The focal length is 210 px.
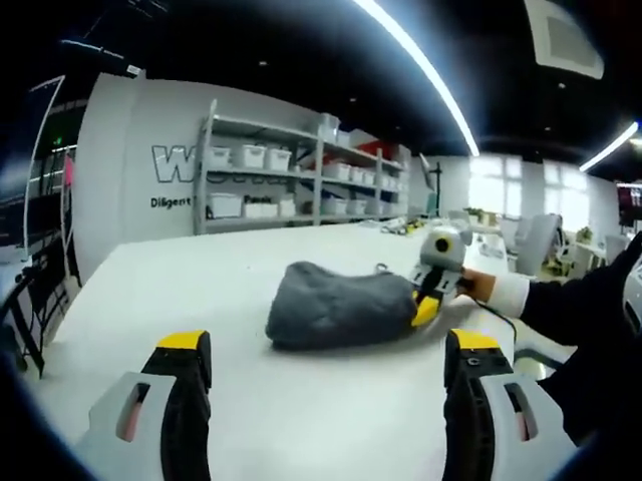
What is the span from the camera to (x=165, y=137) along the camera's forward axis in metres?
1.784

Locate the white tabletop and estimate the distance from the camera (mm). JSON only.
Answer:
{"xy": [181, 291], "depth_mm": 372}

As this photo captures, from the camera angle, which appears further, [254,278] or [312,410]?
[254,278]

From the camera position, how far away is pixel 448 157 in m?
4.977

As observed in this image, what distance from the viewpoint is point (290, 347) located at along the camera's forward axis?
254 millimetres

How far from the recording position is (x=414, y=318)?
0.820ft

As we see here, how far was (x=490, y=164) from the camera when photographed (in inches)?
162.20

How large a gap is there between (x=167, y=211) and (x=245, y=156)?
46.18 inches

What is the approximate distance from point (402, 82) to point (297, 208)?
2.788 metres

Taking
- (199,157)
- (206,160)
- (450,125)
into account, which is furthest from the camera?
(450,125)

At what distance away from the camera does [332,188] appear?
12.511ft

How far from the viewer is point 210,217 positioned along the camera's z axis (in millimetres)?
2171

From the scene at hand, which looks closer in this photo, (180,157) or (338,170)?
(180,157)

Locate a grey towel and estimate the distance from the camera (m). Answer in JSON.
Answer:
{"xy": [339, 306], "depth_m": 0.247}

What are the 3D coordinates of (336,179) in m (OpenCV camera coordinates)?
(0.174, -0.909, 3.107)

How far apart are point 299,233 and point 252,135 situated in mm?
1981

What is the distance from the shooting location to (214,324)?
28.3 centimetres

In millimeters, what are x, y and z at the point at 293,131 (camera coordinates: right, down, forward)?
(-388, -1338, 2364)

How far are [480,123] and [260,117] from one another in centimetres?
443.0
